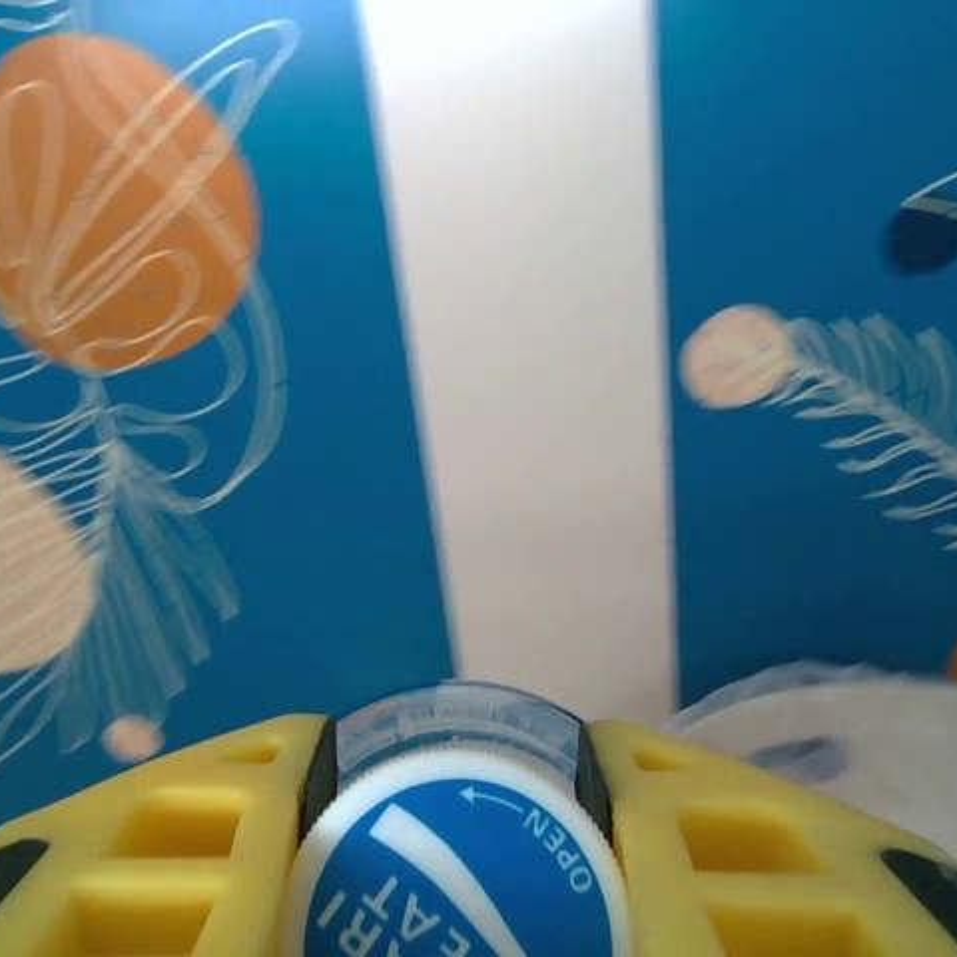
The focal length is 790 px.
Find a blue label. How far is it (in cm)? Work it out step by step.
Pixel: (459, 868)
Edge pixels: (325, 867), (593, 867)
Apparent size = 593 - 325 = 268 px
Actual size ≈ 2.4 cm
Distance from the camera = focal length * actual size / apparent size = 790 * 2.4 / 268 = 7.1 cm
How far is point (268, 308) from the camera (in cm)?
39.6
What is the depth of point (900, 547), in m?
0.403
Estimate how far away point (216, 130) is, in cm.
36.7
